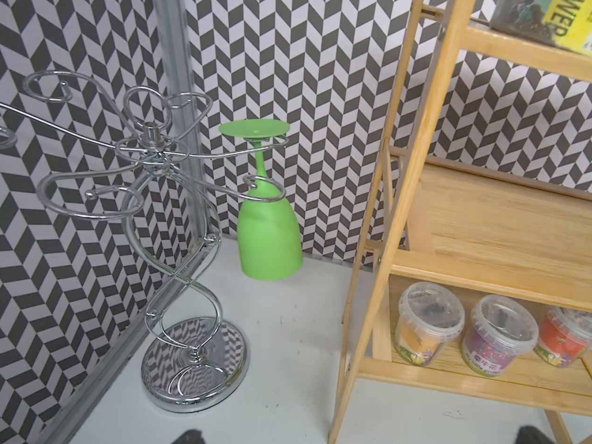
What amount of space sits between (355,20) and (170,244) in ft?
1.686

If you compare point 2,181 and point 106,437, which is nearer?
point 2,181

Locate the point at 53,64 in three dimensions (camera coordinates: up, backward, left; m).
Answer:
(0.163, -0.423, 0.267)

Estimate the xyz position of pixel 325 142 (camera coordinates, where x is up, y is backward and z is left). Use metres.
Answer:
(0.137, -0.606, -0.063)

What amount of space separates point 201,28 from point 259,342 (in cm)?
49.1

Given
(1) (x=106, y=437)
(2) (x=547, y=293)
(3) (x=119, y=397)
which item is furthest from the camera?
(3) (x=119, y=397)

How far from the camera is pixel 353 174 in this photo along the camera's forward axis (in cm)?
62.3

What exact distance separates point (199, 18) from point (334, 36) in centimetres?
21.7

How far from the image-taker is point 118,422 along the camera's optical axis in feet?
1.443

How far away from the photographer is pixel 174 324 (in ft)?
1.759

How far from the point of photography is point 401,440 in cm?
41.5

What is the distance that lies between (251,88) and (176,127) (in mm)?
156

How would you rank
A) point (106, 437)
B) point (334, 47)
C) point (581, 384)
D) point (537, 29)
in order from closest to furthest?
point (537, 29) → point (581, 384) → point (106, 437) → point (334, 47)

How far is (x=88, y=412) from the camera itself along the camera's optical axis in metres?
0.453

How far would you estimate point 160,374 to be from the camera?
1.557 ft

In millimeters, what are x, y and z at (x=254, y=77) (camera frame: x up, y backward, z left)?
(228, -583, 62)

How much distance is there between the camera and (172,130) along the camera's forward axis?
0.630m

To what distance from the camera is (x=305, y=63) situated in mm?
548

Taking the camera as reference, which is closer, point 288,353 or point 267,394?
point 267,394

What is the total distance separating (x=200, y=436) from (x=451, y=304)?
29.6 centimetres

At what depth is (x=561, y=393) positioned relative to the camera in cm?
29.9

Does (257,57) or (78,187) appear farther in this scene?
(257,57)

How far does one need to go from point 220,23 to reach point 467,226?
19.13 inches
